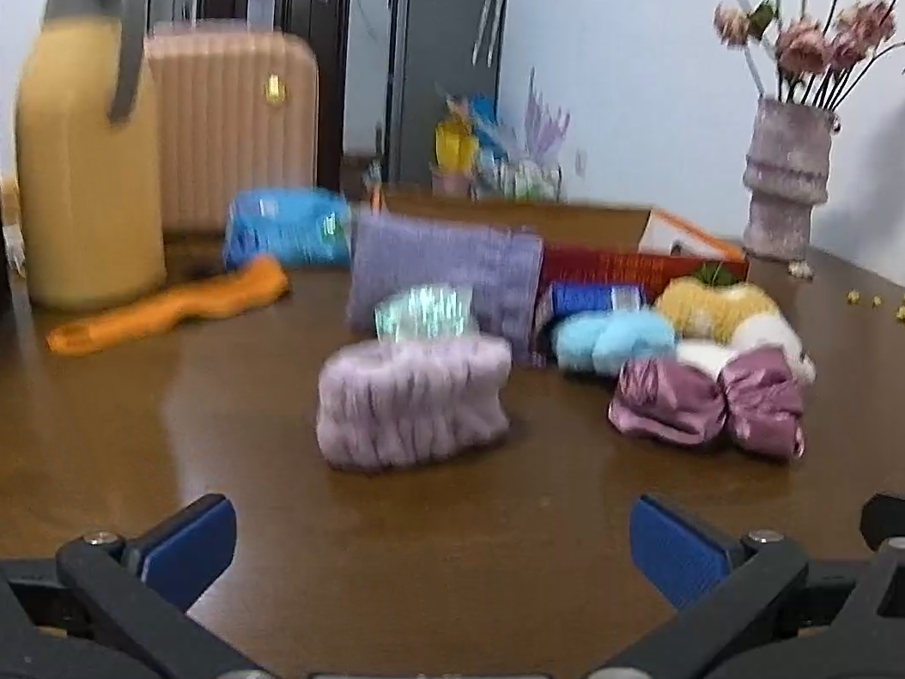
After applying np.flipud to the image, which would appear higher, the lilac headband or the purple pouch?
[1] the purple pouch [2] the lilac headband
[2] the lilac headband
If this photo were mirrored left to right, would the satin bow end up on the left half?
[1] no [2] yes
[2] yes
If the camera pans right, does the red box at (619,268) leave the frame earlier or later than whatever is at the centre right now?
[1] earlier [2] later
[2] later
Leave the rightmost of the two items and take the other. Which one gets taken, the satin bow or the lilac headband?
[1] the satin bow [2] the lilac headband
[2] the lilac headband
If we cropped this photo down to only its right half, would the blue plush still be in it?
[1] no [2] yes
[2] yes
Which arrow key, right or left, moves a cursor on this image from the blue plush toward the lilac headband?
[1] right [2] left
[2] left
